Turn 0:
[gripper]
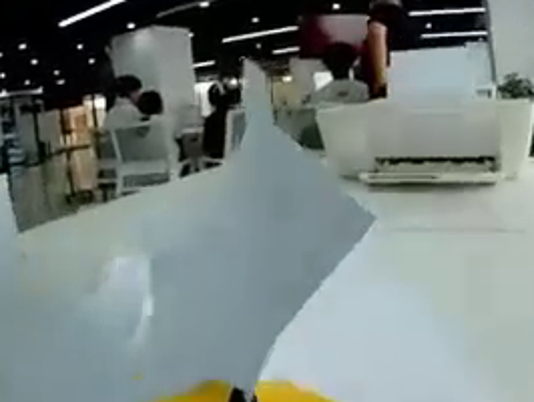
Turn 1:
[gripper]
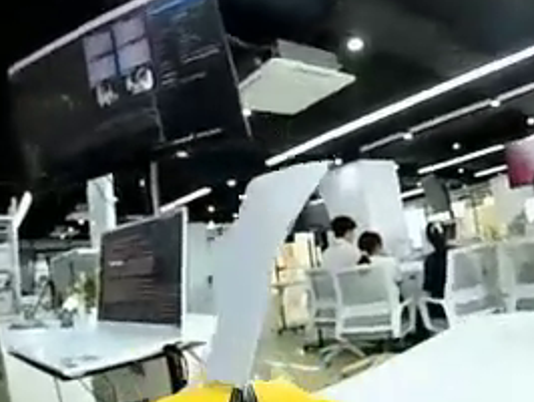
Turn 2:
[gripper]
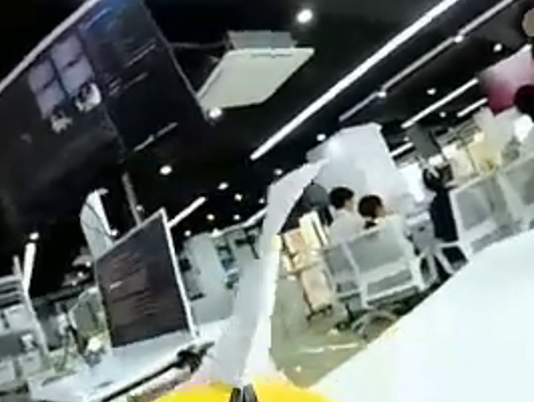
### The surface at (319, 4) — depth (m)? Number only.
3.38

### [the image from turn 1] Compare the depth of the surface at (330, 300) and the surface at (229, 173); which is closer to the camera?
surface at (330, 300)

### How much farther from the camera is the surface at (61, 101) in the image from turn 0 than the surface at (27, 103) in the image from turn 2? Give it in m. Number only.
3.85

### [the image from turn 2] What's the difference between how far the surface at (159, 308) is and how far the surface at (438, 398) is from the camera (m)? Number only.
0.34

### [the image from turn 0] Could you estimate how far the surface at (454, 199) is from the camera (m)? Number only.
0.61

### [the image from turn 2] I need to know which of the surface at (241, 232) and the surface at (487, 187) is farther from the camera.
surface at (241, 232)

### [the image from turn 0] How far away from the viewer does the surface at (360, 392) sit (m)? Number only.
0.22

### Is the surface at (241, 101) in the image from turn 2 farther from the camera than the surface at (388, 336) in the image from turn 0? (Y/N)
Y

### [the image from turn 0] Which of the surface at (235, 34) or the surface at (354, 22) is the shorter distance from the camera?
surface at (354, 22)

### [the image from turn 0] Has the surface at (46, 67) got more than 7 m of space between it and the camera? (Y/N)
N

